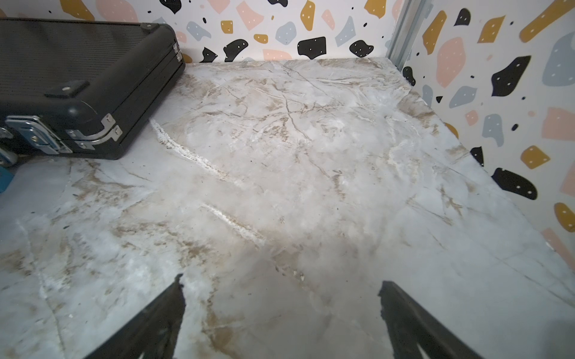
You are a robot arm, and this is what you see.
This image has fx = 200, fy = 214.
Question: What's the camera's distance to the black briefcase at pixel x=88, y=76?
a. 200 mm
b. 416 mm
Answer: a

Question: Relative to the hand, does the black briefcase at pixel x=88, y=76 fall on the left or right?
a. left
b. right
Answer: a

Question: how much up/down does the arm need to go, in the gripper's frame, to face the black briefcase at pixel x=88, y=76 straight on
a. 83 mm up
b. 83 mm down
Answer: a

